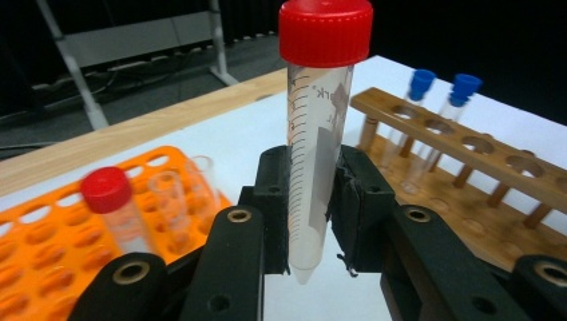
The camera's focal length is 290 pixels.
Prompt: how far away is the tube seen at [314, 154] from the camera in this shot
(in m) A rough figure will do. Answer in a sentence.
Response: The tube seen at [314, 154] has a depth from the camera of 0.08 m.

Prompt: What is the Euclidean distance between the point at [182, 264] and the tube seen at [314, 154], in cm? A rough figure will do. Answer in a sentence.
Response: The segment joining the point at [182, 264] and the tube seen at [314, 154] has a length of 4 cm.

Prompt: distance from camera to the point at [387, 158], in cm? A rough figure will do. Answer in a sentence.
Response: The distance between the lens and the point at [387, 158] is 28 cm.

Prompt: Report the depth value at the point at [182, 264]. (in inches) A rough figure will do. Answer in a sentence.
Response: The camera sees the point at [182, 264] at a depth of 3 in.

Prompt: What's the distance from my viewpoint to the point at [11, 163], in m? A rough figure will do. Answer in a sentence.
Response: The point at [11, 163] has a depth from the camera of 0.34 m.

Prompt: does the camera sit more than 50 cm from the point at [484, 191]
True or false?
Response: false

